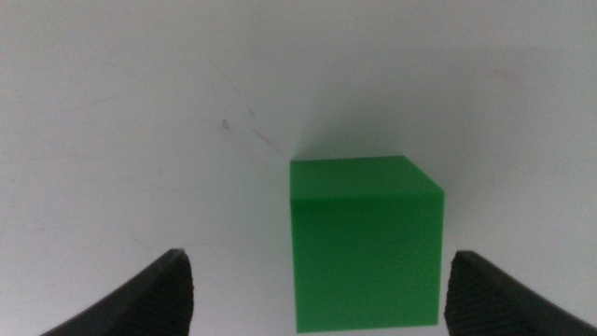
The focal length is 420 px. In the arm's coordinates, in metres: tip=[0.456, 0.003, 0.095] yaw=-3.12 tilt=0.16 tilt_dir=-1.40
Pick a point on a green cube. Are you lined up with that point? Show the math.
Green cube: pixel (353, 218)
Going straight down, the gripper lands at: (320, 245)
Offset right in the picture ≈ 0.011 m
Offset up in the picture ≈ 0.010 m
Picture right, in the arm's axes = (cos(yaw), sin(yaw)) = (cos(-3.12), sin(-3.12)) = (-1.000, -0.022)
Picture up, in the arm's axes = (-sin(yaw), cos(yaw)) = (0.022, -1.000)
Move = offset right × picture right + offset up × picture up = 0.011 × (-1.000, -0.022) + 0.010 × (0.022, -1.000) = (-0.011, -0.010) m
Goal = tip + move = (0.456, 0.003) + (-0.011, -0.010) = (0.445, -0.007) m
Length of the move = √((-0.011)² + (-0.010)²) = 0.015 m
Lined up (within 0.02 m)? 0.015 < 0.02, so yes
